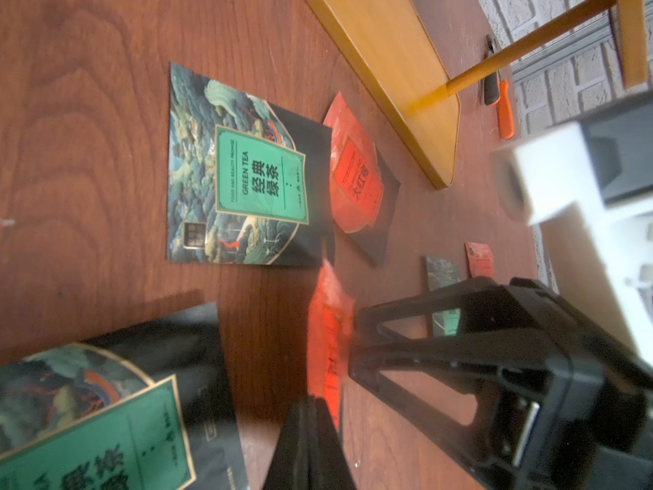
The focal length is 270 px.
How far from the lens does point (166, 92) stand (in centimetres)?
11.2

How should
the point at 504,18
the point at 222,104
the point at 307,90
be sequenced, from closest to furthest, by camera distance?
the point at 222,104 < the point at 307,90 < the point at 504,18

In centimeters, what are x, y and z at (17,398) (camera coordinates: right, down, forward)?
(-8.5, 4.0, 6.9)

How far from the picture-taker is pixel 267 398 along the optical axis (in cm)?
12.6

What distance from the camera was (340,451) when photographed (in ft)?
0.220

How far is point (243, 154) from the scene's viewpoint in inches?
5.09

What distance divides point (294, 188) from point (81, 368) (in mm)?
112

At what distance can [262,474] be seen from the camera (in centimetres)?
11.9

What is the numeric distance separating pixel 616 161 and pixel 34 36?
0.676 feet

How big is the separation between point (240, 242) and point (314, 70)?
0.124 meters

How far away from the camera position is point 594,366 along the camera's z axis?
102 millimetres

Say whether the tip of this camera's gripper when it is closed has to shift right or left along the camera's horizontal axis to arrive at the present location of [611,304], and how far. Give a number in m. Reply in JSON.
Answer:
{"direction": "right", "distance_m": 0.115}

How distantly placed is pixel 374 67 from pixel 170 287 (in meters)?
0.207

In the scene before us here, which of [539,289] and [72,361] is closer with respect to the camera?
[72,361]

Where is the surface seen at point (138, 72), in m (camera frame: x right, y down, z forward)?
(-0.075, -0.064, 0.106)

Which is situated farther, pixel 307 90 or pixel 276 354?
pixel 307 90

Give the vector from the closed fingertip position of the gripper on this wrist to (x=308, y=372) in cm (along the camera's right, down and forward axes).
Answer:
(-0.3, 0.9, 4.7)

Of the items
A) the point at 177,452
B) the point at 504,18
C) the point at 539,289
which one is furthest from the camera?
the point at 504,18

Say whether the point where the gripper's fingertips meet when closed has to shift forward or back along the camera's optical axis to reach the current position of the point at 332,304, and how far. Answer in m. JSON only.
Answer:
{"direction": "forward", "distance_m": 0.062}

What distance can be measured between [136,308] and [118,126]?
0.064 m

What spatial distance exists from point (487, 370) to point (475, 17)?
1.989 ft

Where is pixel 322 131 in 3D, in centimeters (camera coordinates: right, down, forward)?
(-0.3, -6.6, 17.3)

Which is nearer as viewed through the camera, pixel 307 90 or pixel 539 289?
pixel 539 289

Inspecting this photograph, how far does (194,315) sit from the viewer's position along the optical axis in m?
0.105

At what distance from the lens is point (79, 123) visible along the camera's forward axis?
0.296ft

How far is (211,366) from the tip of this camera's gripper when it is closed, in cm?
4.3

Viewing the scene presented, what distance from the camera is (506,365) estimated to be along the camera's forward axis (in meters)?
0.107
